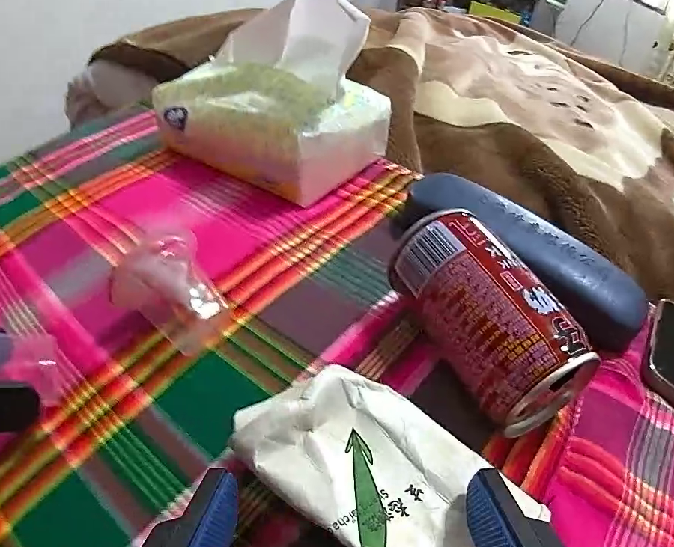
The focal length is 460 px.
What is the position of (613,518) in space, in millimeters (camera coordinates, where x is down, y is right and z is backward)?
(97, 117, -148)

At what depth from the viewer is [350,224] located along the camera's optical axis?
10.73 inches

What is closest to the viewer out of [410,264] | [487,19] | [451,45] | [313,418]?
[313,418]

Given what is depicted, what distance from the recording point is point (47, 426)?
0.503 feet

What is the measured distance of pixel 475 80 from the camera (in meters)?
0.723

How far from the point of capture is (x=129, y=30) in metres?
1.110

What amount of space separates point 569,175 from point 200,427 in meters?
0.400

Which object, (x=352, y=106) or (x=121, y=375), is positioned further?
(x=352, y=106)

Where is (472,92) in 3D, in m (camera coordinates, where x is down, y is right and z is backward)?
(-0.293, 0.206, -0.671)

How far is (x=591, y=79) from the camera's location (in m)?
1.036

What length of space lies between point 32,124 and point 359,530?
4.320ft

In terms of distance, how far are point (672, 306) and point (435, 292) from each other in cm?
19.3

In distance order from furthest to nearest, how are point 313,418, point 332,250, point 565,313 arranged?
point 332,250, point 565,313, point 313,418

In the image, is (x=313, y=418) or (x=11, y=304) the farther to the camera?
(x=11, y=304)

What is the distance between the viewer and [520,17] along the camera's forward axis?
68.89 inches

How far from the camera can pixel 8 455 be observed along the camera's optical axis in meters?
0.140

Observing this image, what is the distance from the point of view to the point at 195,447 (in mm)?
157

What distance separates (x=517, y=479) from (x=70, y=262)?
0.247 m

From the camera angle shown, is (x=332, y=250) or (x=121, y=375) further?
(x=332, y=250)

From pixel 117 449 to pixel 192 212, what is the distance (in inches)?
6.12

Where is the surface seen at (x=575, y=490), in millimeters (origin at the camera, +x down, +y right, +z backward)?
(86, 100, -158)

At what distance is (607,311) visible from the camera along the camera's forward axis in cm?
21.6
